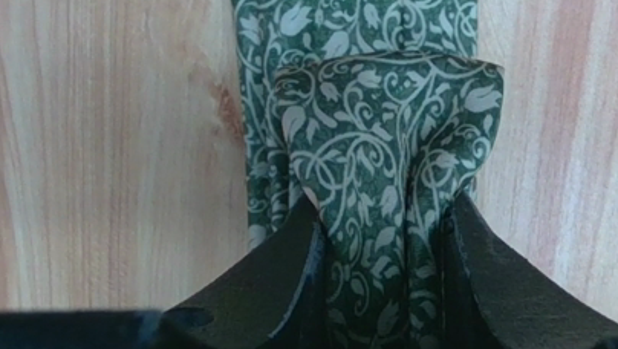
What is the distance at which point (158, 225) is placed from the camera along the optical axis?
0.554 ft

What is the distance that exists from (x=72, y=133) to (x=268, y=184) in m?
0.048

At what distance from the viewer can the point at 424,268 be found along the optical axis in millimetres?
121

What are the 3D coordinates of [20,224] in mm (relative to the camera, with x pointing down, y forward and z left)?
(11, 172, 69)

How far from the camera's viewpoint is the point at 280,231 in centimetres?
11.3

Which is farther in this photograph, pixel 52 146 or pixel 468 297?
pixel 52 146

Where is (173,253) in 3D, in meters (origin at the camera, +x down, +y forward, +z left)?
(0.019, 0.170, 0.032)

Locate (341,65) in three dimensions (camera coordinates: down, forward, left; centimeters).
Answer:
(-2.2, 13.0, -0.7)

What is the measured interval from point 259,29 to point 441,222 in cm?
6.3

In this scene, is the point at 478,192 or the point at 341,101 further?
the point at 478,192

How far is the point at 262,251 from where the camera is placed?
104 mm

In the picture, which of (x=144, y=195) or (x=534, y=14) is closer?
(x=534, y=14)

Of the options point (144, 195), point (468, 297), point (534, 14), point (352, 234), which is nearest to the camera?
point (468, 297)

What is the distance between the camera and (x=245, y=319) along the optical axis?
77mm

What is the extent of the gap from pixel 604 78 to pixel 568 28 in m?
0.015

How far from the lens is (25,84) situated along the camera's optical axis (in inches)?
6.45

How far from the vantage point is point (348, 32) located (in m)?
0.149

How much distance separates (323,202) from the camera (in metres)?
0.120

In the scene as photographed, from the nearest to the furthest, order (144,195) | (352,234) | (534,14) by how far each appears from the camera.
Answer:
1. (352,234)
2. (534,14)
3. (144,195)

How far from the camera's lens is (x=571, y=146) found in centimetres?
15.4

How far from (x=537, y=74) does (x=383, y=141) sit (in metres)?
0.054

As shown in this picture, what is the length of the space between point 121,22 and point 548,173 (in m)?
0.108

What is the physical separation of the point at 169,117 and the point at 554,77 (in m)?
0.093
